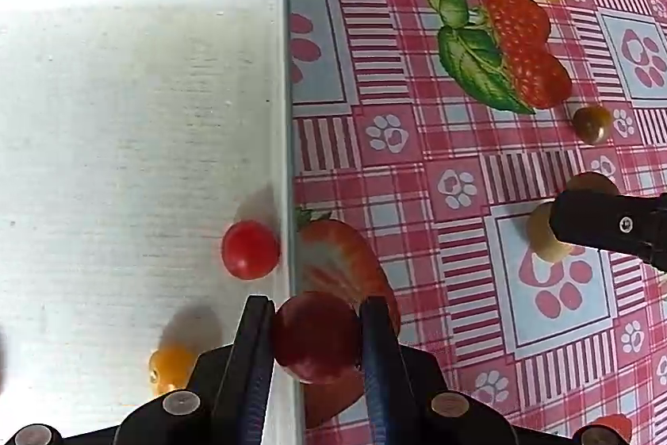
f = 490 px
choose one, left or right: which side of the white tray @ [55, 124] is the red tomato @ [248, 246] on in the picture?
A) left B) right

B

Does the white tray @ [55, 124] need to move down or up in the image so that it reaches the red tomato @ [248, 246]?
A) down B) up

A

Is the width of the red tomato @ [248, 246] shorter than 4 centimetres?
A) No B) Yes

B

